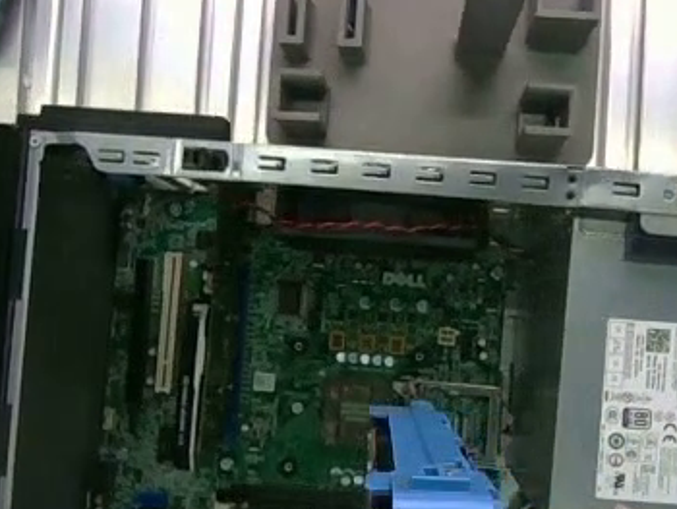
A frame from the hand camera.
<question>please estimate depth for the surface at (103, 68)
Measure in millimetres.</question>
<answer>521</answer>
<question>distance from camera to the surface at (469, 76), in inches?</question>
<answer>19.3</answer>
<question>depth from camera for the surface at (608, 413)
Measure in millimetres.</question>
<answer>320</answer>
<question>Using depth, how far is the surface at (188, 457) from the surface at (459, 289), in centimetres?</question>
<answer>18.7</answer>
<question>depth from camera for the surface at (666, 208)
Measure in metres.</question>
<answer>0.313</answer>
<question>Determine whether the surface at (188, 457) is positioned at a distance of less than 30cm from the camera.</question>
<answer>no</answer>
